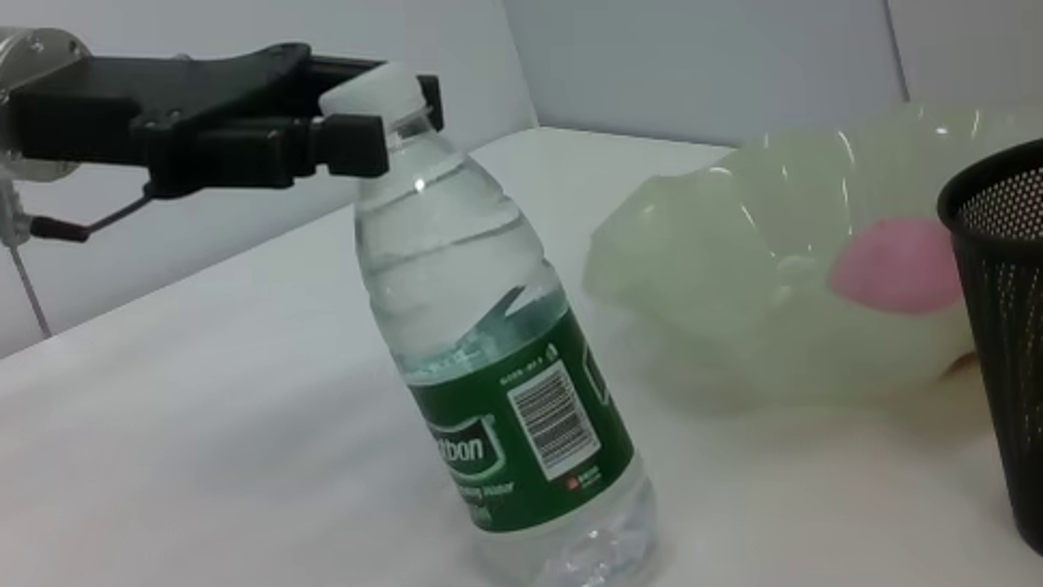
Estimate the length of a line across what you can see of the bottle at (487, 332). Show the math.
Actual span ≈ 5.8 cm
Edges: (400, 370), (566, 298)
Apparent span = √((566 − 400)² + (370 − 298)²) = 181 px
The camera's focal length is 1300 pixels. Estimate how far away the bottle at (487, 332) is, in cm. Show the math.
Depth = focal length × actual span / apparent span = 1300 × 5.8 / 181 = 41.7 cm
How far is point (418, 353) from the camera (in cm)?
41.3
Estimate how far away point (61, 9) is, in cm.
87.6
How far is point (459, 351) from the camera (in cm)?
40.8
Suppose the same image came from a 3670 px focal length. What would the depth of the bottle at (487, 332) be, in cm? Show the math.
Depth = focal length × actual span / apparent span = 3670 × 5.8 / 181 = 117.6 cm
